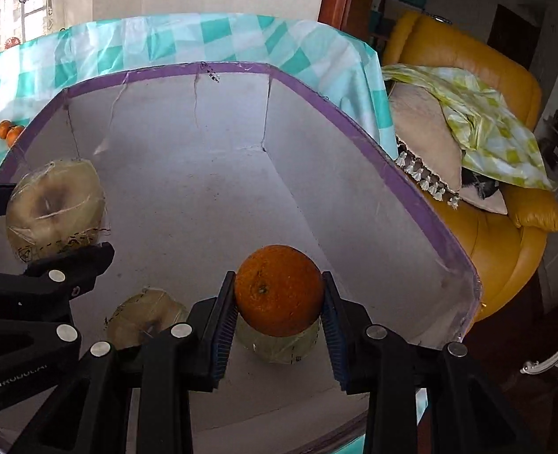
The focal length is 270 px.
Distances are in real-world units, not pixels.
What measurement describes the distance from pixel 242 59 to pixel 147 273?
1.206ft

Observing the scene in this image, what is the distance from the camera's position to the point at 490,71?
75.2cm

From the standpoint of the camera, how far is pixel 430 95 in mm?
666

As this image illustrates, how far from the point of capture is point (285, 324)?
97 mm

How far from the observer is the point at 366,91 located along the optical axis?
234mm

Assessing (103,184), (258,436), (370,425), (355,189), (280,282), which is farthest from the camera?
(103,184)

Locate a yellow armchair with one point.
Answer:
[535, 209]

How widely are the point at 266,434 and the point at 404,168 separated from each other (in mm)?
734

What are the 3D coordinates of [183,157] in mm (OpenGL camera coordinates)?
(-117, 84, -312)

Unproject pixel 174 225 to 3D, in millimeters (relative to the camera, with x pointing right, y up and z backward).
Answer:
(-99, 1, -246)

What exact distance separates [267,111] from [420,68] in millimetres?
917

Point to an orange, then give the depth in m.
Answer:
(279, 290), 0.097 m

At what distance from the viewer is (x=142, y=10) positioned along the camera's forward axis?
73.9 centimetres

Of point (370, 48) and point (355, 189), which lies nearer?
point (355, 189)

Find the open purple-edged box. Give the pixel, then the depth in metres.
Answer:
[417,203], 0.141 metres

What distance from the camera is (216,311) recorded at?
9.1 centimetres

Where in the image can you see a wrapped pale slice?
[143, 318]

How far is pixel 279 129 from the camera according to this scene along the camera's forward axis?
29.3 cm

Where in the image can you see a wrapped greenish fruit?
[289, 345]

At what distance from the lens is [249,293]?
0.324 ft

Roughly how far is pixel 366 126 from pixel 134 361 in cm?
25.1

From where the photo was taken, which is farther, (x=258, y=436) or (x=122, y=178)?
(x=122, y=178)
